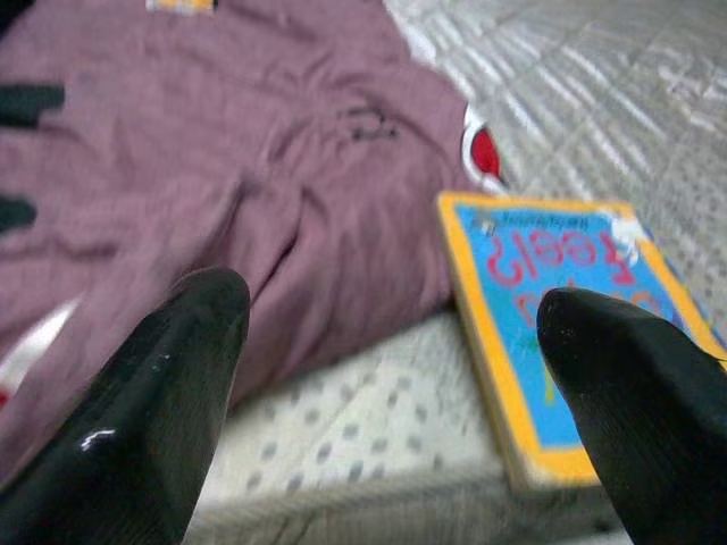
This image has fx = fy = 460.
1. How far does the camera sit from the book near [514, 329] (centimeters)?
Approx. 25.4 centimeters.
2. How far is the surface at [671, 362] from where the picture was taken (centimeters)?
Approx. 6.3 centimeters.
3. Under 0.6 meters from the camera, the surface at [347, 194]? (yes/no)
Yes.
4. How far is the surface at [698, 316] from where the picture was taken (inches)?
Approx. 11.5 inches.
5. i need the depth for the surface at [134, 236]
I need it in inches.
Approx. 10.4 inches.
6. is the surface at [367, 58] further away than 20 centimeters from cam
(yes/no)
Yes.
